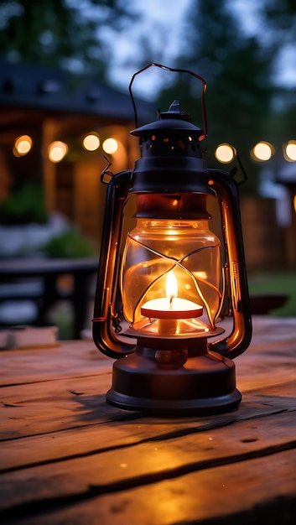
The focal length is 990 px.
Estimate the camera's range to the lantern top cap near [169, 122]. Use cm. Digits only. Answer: 86.7
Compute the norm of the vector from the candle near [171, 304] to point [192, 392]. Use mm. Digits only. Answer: 88
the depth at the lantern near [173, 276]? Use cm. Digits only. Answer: 90.2
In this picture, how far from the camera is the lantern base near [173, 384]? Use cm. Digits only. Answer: 84.6
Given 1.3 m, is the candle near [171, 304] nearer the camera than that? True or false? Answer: true
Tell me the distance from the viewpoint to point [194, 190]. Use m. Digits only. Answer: 0.851
